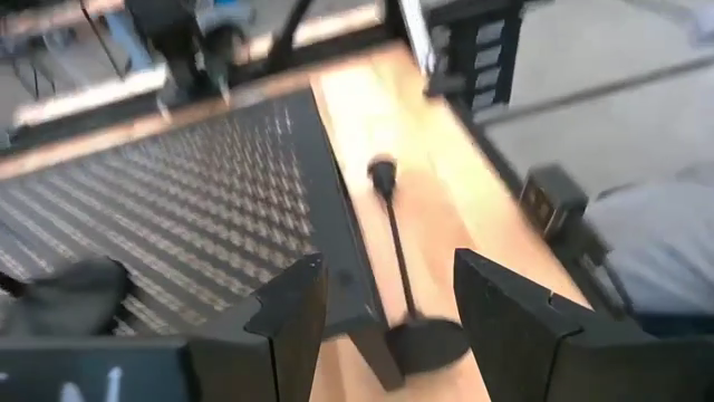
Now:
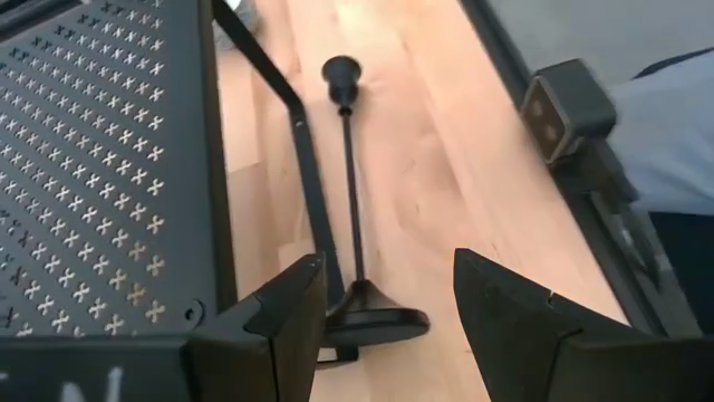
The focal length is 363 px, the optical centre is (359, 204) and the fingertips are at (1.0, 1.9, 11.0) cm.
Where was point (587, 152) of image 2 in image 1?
[571, 224]
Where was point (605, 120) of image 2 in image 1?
[580, 198]
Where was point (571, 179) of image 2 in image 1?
[563, 247]
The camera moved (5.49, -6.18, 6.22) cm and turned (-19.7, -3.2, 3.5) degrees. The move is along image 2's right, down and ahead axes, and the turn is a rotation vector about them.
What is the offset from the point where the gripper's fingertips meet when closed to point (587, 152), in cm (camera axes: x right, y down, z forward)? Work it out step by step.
In image 1: (571, 224)
Lens distortion: small
Corrected for the turn = (571, 224) rotated by (19.7, 3.2, -3.5) degrees = (608, 79)
Disparity in y = 79 - 152 = -73 px
Pixels from centre = 79 - 204 = -125 px
Depth = (focal length * move down - pixels from centre * move ahead) / disparity = (363 * (-6.18) - (-125) * 6.22) / (-73) = (-2243.34 - (-777.5)) / (-73) = -1465.84 / (-73) = 20.1 cm
Right of the camera = (x - centre x) * depth / focal length = (587 - 359) * 20.1 / 363 = 12.6 cm
Down from the camera = (y - centre y) * depth / focal length = (152 - 204) * 20.1 / 363 = -2.9 cm
Offset = (right, down, depth) - fingertips = (12.6, -2.9, 20.1) - (1.0, 1.9, 11.0) = (11.6, -4.8, 9.1) cm
If I closed now, would that point be between the fingertips? no
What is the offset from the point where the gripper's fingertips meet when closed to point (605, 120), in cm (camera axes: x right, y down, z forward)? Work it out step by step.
In image 1: (580, 198)
Lens distortion: small
Corrected for the turn = (580, 198) rotated by (19.7, 3.2, -3.5) degrees = (623, 48)
Disparity in y = 48 - 120 = -72 px
Pixels from centre = 48 - 204 = -156 px
Depth = (focal length * move down - pixels from centre * move ahead) / disparity = (363 * (-6.18) - (-156) * 6.22) / (-72) = (-2243.34 - (-970.32)) / (-72) = -1273.02 / (-72) = 17.7 cm
Right of the camera ≈ 12.2 cm
Down from the camera ≈ -4.1 cm
Offset = (right, down, depth) - fingertips = (12.2, -4.1, 17.7) - (1.0, 1.9, 11.0) = (11.2, -6.0, 6.7) cm
If I closed now, would that point be between the fingertips? no
